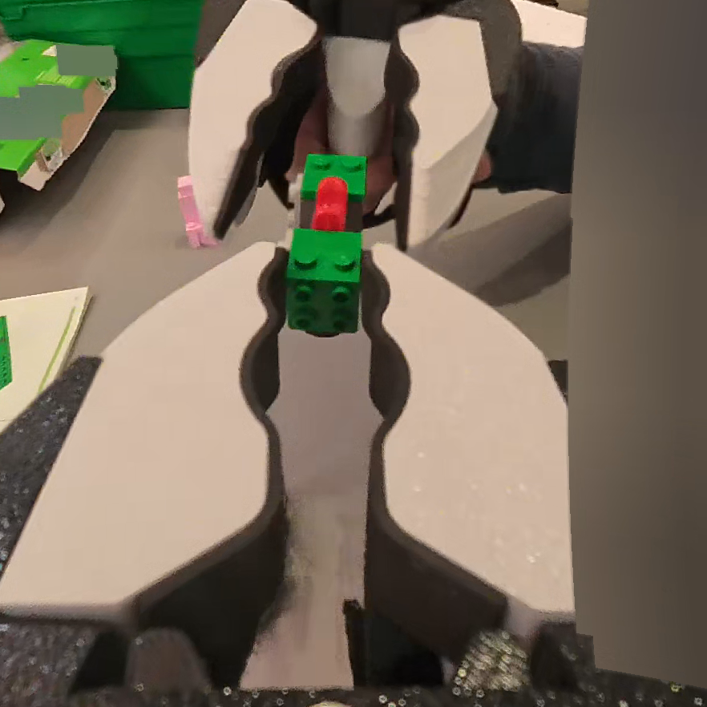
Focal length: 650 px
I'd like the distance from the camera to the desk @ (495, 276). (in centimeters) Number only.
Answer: 35
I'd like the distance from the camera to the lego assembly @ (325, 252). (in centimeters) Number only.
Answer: 14
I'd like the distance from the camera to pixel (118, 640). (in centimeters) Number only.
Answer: 6
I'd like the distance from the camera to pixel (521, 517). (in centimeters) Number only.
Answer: 8
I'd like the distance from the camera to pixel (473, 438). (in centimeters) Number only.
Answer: 8
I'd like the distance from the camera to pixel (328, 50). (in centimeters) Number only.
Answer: 22
